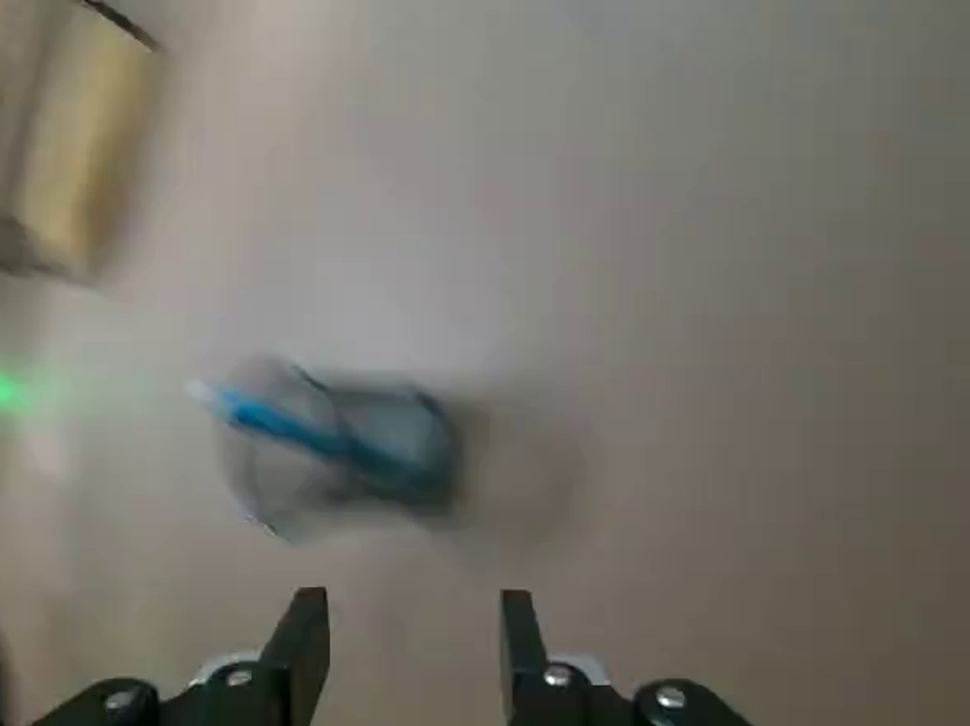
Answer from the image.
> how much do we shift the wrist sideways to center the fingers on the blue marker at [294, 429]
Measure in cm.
left by 8.1 cm
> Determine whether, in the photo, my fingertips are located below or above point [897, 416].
below
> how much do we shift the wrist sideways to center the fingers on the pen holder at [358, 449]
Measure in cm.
left by 4.7 cm
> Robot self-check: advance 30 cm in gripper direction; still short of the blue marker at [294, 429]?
no
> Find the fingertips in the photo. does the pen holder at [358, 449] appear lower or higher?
higher
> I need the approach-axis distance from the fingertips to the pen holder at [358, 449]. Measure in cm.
around 22.2 cm
